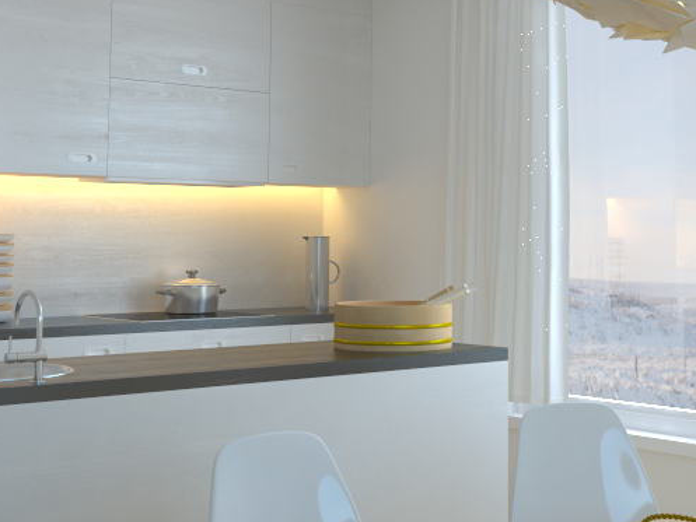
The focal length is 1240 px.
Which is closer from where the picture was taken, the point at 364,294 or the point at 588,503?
the point at 588,503

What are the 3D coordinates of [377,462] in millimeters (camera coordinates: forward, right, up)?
(3624, 88, -571)

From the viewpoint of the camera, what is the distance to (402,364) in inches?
145

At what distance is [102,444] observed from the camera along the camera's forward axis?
311 cm

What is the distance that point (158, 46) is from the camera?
541 centimetres

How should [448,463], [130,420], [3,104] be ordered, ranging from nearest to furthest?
[130,420] < [448,463] < [3,104]

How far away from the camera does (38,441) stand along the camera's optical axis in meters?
3.01

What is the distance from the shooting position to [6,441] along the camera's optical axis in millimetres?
2963

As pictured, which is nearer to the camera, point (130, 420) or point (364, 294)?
point (130, 420)

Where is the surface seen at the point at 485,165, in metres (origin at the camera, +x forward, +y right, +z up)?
(5.39, 0.60, 0.42)

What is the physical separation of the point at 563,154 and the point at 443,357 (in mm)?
1611

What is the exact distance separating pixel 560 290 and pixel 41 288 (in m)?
2.24

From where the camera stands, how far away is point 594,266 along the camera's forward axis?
5106mm

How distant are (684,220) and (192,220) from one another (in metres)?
2.39

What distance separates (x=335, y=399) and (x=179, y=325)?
188 centimetres

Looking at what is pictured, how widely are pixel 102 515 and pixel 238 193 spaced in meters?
3.17

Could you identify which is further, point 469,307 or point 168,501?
point 469,307

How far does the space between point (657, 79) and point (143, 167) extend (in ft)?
7.22

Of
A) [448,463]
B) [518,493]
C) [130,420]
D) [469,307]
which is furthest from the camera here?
[469,307]

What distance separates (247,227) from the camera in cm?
617

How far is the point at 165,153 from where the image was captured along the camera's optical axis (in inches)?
215

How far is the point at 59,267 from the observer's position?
560 cm

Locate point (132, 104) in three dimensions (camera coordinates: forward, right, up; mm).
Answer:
(5346, -916, 672)
